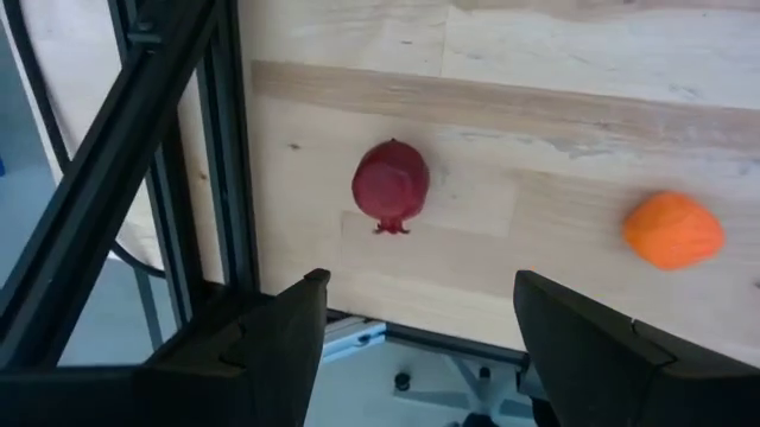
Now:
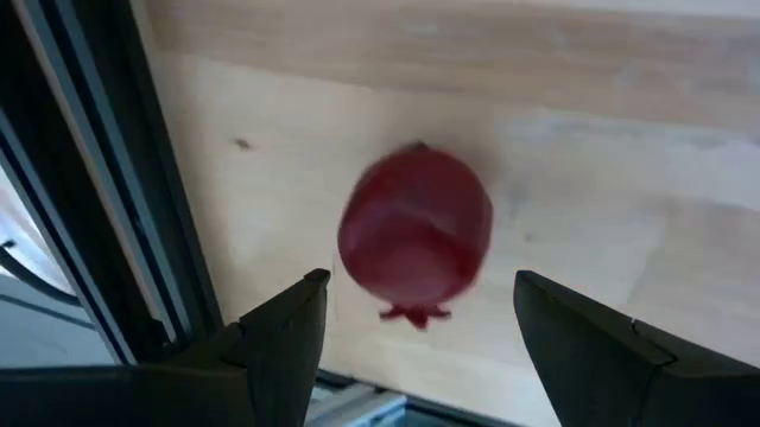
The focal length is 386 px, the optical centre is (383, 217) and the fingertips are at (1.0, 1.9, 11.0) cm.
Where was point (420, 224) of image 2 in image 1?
[394, 173]
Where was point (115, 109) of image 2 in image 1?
[228, 124]
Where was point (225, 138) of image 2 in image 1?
[283, 143]
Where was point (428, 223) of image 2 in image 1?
[397, 172]
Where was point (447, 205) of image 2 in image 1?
[406, 165]
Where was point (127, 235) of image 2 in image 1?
[215, 207]
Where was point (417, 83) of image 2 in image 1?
[391, 111]
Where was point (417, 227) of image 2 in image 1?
[392, 174]
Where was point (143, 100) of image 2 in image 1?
[240, 120]
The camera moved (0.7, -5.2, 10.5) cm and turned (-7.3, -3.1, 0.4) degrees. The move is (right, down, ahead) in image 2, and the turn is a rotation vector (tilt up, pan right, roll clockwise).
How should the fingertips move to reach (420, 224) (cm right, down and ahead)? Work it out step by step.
Same point in image 1: (394, 173)
Lens distortion: small
With the camera's turn undone = (394, 173) rotated by (7.3, 3.1, -0.4) degrees = (415, 122)
Disparity in y = 122 − 224 = -102 px
Pixels from centre = 122 − 217 = -95 px
Depth = (focal length × move down − pixels from centre × move ahead) ÷ disparity = (386 × (-5.2) − (-95) × 10.5) ÷ (-102) = (-2007.2 − (-997.5)) ÷ (-102) = -1009.7 ÷ (-102) = 9.9 cm
Right of the camera = (x − centre x) × depth ÷ focal length = (420 − 383) × 9.9 ÷ 386 = 0.9 cm
Down from the camera = (y − centre y) × depth ÷ focal length = (224 − 217) × 9.9 ÷ 386 = 0.2 cm
Offset = (right, down, depth) − fingertips = (0.9, 0.2, 9.9) − (1.0, 1.9, 11.0) = (-0.1, -1.7, -1.1) cm
Between the fingers? no
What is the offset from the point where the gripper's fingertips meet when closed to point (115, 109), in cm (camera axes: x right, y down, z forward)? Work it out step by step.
Same point in image 1: (228, 124)
Lens distortion: small
With the camera's turn undone = (228, 124) rotated by (7.3, 3.1, -0.4) degrees = (245, 74)
Disparity in x = 245 − 115 = 130 px
Pixels from centre = 245 − 383 = -138 px
Depth = (focal length × move right − pixels from centre × move ahead) ÷ disparity = (386 × 0.7 − (-138) × 10.5) ÷ 130 = (270.2 − (-1449)) ÷ 130 = 1719.2 ÷ 130 = 13.2 cm
Right of the camera = (x − centre x) × depth ÷ focal length = (115 − 383) × 13.2 ÷ 386 = -9.2 cm
Down from the camera = (y − centre y) × depth ÷ focal length = (109 − 217) × 13.2 ÷ 386 = -3.7 cm
Offset = (right, down, depth) − fingertips = (-9.2, -3.7, 13.2) − (1.0, 1.9, 11.0) = (-10.2, -5.6, 2.2) cm
Between the fingers? no
